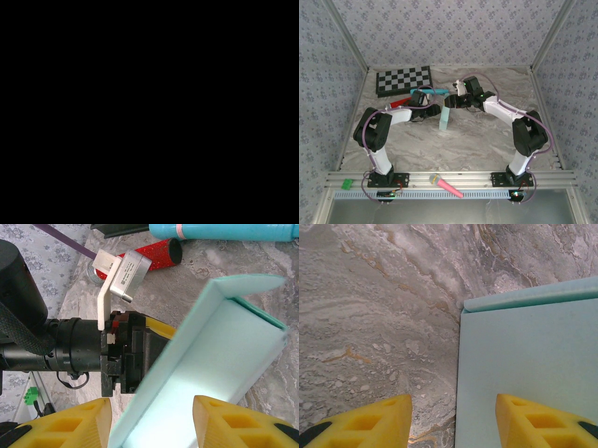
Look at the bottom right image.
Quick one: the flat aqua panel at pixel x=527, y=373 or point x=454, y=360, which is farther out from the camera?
Point x=454, y=360, I'd say.
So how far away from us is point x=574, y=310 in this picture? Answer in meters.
I'd say 0.079 m.
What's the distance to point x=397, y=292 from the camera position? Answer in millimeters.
Looks like 107 mm.
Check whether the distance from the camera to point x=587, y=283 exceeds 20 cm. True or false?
false
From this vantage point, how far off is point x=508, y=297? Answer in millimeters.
About 104 mm from the camera.
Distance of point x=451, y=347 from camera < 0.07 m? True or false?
false
